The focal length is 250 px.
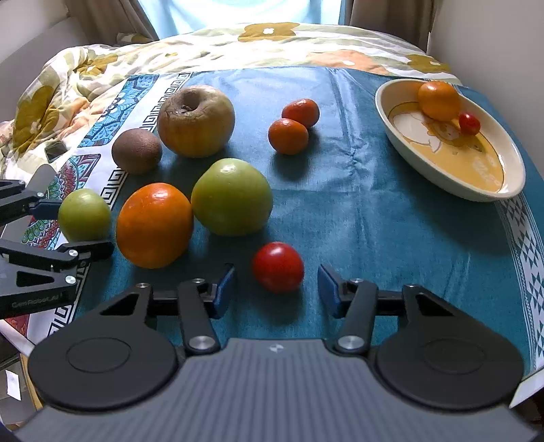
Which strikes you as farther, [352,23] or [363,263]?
[352,23]

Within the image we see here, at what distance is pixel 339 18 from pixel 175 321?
1678 millimetres

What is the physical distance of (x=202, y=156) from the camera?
0.226 metres

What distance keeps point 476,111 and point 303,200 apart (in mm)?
289

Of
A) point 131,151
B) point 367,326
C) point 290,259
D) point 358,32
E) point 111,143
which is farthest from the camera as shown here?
point 358,32

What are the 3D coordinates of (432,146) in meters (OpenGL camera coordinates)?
(0.175, 0.071, -0.236)

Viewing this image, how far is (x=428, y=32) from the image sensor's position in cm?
98.0

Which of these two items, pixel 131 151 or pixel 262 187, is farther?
pixel 131 151

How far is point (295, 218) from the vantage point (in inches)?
7.75

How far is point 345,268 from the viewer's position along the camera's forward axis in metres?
0.170

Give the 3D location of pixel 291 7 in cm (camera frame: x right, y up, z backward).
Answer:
(9.9, 123.1, -117.2)

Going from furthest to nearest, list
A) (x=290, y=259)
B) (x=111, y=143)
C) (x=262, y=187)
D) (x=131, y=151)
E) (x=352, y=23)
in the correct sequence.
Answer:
(x=352, y=23), (x=111, y=143), (x=131, y=151), (x=262, y=187), (x=290, y=259)

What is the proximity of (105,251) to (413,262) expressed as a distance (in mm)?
239

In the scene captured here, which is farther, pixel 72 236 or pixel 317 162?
pixel 317 162

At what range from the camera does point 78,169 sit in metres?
0.246

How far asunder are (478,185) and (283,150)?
0.211 m

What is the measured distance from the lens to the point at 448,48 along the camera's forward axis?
0.873 metres

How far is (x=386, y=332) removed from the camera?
135 millimetres

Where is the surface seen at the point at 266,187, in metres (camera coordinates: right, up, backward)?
(-0.006, 0.015, -0.171)

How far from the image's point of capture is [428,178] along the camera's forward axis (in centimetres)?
19.7

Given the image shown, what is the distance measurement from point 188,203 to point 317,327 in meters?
0.118

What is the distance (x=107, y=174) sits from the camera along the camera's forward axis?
0.238 m

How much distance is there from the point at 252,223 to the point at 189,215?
0.141ft
